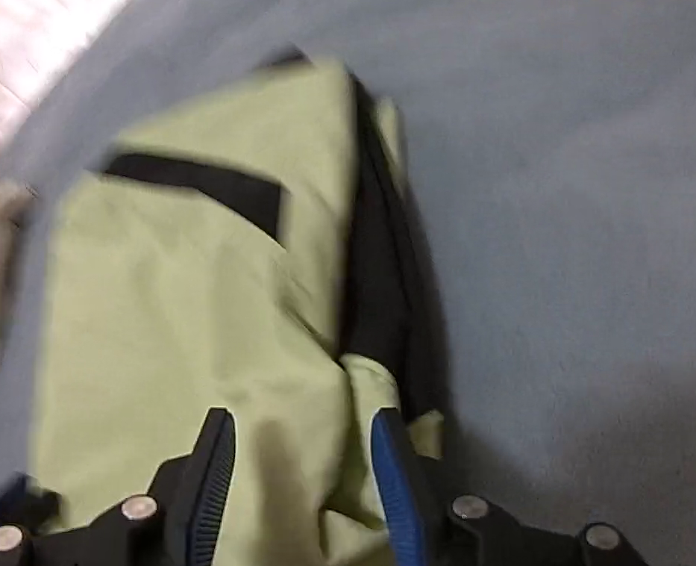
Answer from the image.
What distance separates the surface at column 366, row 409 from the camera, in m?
About 0.153 m.
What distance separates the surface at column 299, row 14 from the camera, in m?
About 0.361 m.
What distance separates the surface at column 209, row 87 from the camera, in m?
About 0.386 m.
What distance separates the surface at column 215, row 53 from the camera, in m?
About 0.416 m.
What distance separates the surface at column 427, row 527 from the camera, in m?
About 0.073 m.
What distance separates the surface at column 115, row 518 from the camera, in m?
About 0.066 m.
